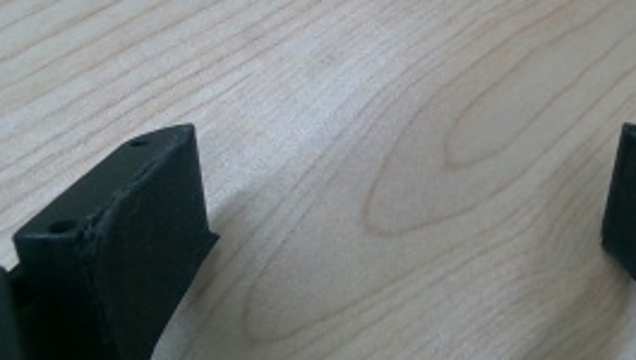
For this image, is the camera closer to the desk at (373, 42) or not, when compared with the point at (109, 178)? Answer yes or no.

no

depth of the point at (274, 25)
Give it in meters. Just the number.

0.127

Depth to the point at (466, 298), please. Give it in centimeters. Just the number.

9.9

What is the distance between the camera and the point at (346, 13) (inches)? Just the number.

5.0

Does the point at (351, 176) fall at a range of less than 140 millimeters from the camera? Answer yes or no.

yes

